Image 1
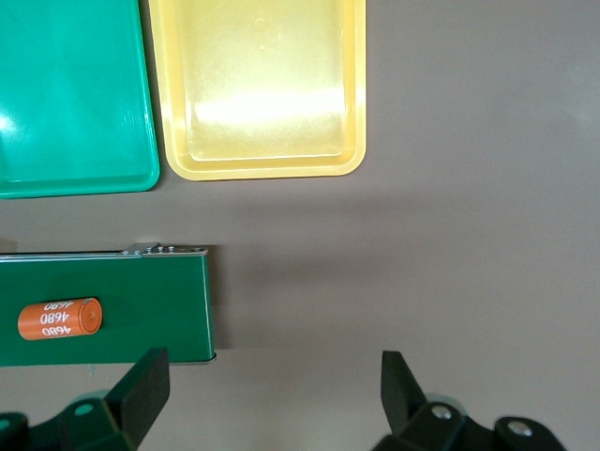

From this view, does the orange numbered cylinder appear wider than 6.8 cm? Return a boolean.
false

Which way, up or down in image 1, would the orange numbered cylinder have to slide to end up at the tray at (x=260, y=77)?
up

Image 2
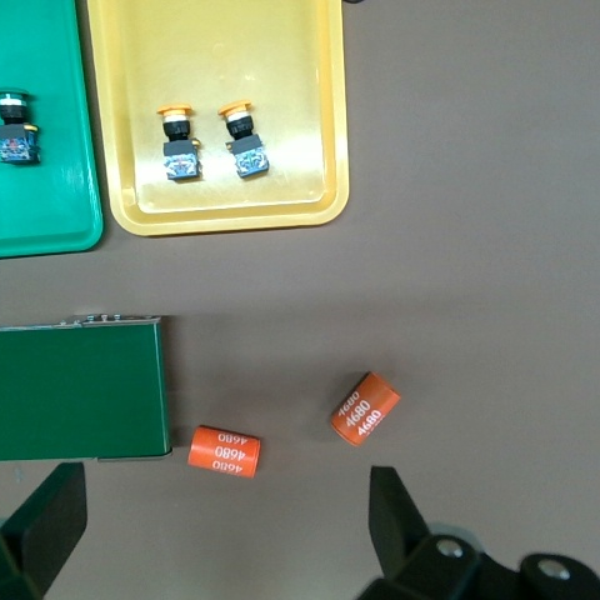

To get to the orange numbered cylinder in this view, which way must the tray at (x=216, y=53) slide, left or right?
right

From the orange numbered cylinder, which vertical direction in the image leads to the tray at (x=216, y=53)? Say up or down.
up

